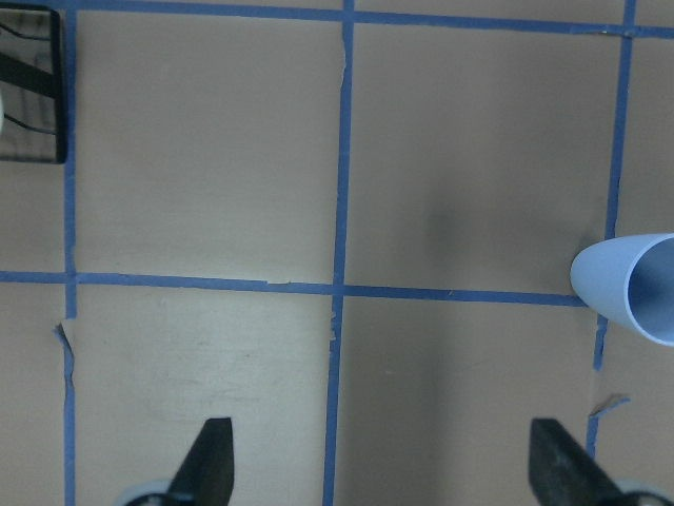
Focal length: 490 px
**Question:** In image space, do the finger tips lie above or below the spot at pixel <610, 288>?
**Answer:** In the photo, the finger tips are below the spot at pixel <610, 288>.

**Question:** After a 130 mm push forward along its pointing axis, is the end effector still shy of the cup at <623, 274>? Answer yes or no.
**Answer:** Yes

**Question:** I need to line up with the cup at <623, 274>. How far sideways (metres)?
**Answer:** Just about 0.18 m to the right.

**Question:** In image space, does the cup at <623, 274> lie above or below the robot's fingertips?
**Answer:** The cup at <623, 274> appears above the robot's fingertips in the 2D image.

